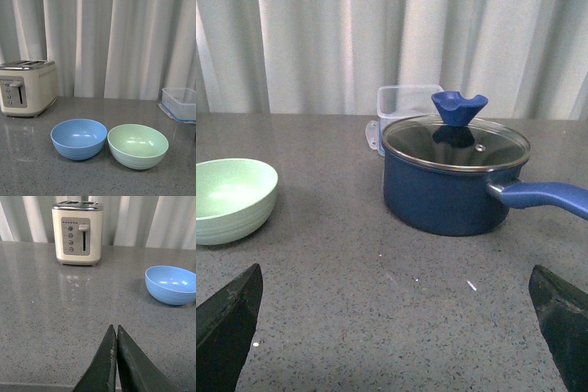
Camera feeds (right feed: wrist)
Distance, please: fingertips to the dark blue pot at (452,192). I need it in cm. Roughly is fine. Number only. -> 25
